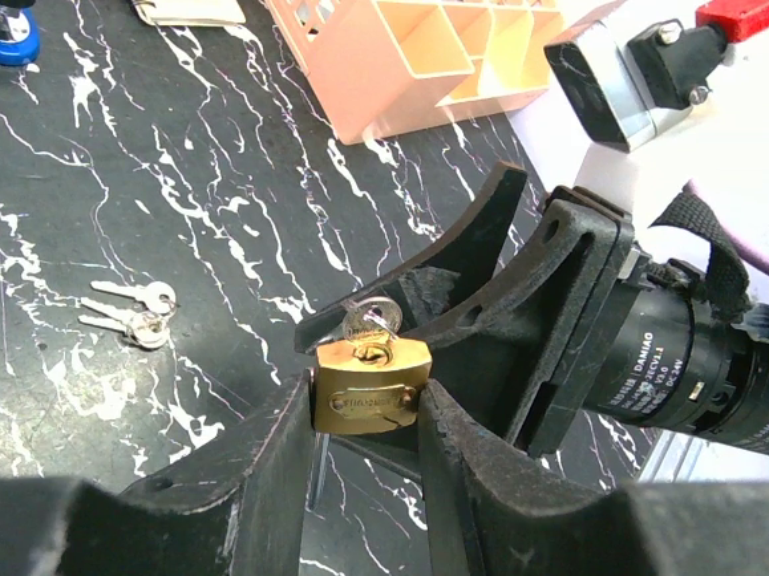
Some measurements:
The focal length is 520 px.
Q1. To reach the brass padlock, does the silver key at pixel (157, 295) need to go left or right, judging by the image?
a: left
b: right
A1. b

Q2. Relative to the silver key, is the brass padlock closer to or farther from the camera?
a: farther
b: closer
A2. b

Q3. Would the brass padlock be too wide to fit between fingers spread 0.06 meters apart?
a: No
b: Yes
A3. a

